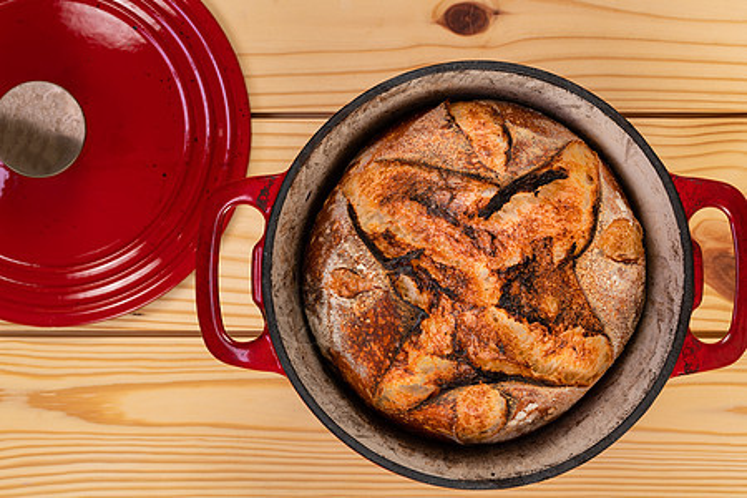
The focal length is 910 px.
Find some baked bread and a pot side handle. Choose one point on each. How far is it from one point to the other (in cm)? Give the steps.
Baked bread: at (475, 271), depth ≈ 53.8 cm
Pot side handle: at (209, 273), depth ≈ 58.1 cm
Offset in the image plane ≈ 16.4 cm
Depth offset = 58.1 - 53.8 = 4.3 cm
Straight-line distance = √(offset in the image plane² + depth offset²) = √(16.4² + 4.3²) = 17.0 cm
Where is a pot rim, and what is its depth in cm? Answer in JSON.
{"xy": [683, 302], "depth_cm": 55.1}
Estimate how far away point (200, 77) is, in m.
0.682
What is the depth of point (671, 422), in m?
0.698
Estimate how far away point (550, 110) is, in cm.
58.2
